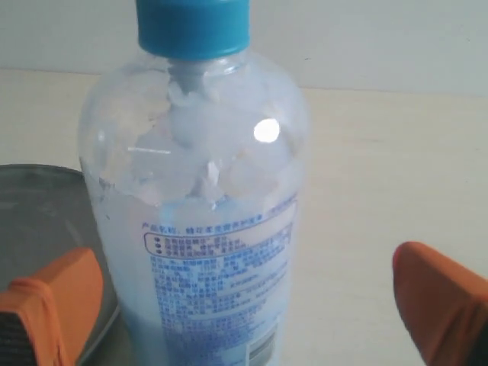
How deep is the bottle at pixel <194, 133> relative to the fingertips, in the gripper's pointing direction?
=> 1.0 centimetres
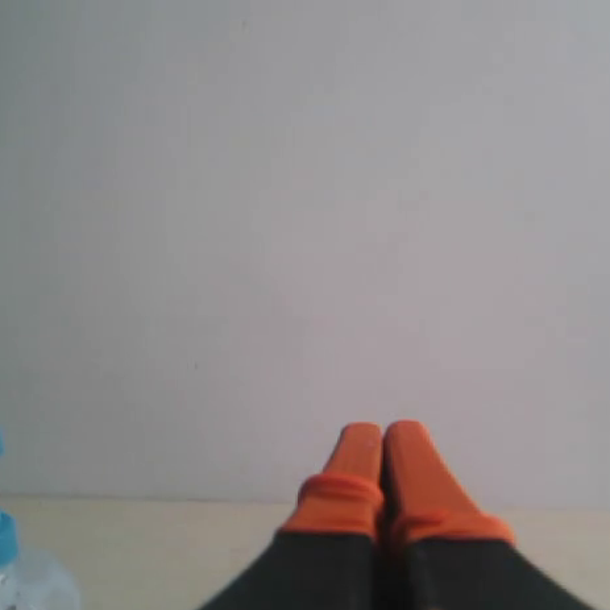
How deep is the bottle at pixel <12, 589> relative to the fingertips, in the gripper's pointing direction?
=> 13.3 centimetres
